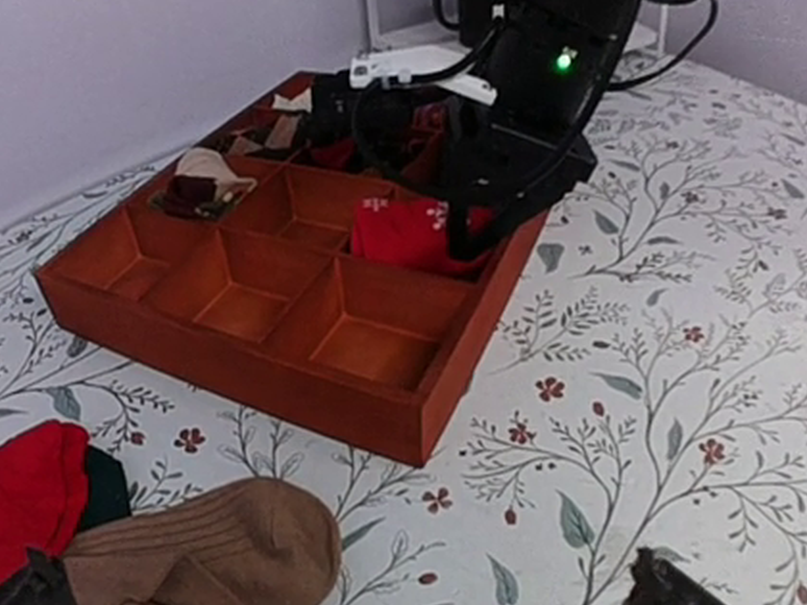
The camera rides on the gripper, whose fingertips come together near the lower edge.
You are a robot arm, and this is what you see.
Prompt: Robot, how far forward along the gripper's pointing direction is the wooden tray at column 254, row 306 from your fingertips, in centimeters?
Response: 30.3 centimeters.

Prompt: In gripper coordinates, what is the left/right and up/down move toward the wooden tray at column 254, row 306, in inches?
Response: Left by 2.3 inches / down by 4.3 inches.

